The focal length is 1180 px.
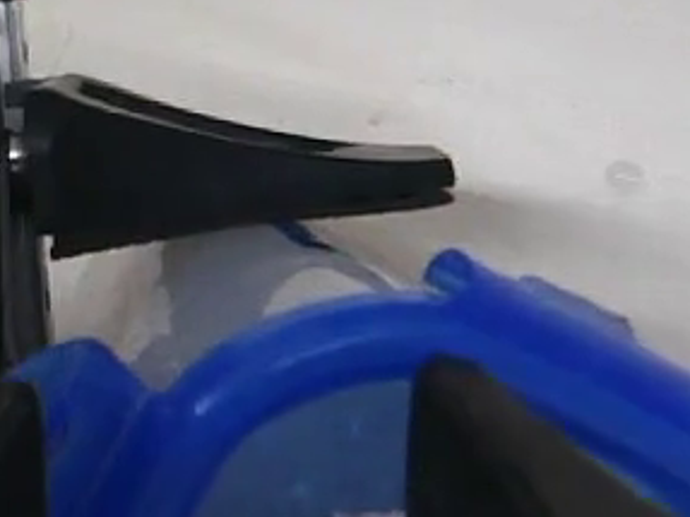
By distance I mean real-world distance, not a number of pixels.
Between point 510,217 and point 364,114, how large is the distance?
0.143 ft

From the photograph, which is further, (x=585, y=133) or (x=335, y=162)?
(x=585, y=133)

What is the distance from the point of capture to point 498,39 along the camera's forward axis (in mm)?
290

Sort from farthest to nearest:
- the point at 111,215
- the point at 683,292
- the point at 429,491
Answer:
1. the point at 683,292
2. the point at 111,215
3. the point at 429,491

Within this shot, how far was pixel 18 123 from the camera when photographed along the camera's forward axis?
7.29 inches

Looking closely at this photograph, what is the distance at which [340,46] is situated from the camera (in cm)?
29.9

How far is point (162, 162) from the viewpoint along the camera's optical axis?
0.647 ft

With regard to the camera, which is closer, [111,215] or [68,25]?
[111,215]

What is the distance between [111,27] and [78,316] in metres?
0.079

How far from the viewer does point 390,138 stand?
11.67 inches

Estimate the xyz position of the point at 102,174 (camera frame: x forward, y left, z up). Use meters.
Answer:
(0.193, 0.040, 0.014)

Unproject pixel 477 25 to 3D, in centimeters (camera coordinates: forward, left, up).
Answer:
(29.1, -3.2, 5.6)

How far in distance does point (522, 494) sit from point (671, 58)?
0.208 m

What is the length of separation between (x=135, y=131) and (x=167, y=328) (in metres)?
0.116

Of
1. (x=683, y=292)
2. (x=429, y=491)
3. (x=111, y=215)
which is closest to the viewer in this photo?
(x=429, y=491)

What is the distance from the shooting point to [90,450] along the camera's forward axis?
13.3 cm

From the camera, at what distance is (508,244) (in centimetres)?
29.0

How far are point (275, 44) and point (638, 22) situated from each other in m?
0.087

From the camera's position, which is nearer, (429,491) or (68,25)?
(429,491)

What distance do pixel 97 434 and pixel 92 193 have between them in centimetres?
6.9

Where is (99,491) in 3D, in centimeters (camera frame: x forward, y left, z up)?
(13.2, 2.7, -2.6)

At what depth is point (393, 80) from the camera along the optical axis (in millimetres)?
296

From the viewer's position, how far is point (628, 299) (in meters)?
0.284
